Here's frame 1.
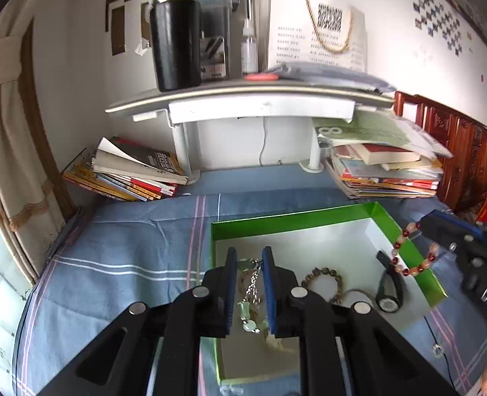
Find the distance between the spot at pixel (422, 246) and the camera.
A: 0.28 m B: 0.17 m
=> A
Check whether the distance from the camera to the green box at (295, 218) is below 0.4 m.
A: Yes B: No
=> A
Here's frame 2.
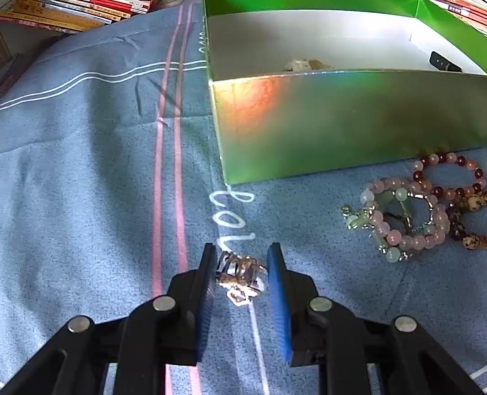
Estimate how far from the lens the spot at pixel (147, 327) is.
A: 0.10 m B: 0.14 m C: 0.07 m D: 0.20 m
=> C
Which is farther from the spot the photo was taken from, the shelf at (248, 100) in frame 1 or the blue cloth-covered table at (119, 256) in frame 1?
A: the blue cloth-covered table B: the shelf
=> A
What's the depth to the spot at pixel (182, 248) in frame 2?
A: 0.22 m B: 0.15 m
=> B
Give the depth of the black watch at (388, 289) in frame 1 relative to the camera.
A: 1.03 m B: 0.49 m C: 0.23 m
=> C
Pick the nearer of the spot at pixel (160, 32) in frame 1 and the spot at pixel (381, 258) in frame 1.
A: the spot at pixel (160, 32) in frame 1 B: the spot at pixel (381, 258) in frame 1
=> A
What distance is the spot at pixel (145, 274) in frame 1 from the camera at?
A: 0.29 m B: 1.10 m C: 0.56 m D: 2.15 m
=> A
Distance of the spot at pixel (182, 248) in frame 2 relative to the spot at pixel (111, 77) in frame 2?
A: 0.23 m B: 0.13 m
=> A
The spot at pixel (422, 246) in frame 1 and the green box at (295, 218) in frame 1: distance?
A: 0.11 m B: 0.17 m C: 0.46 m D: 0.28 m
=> D
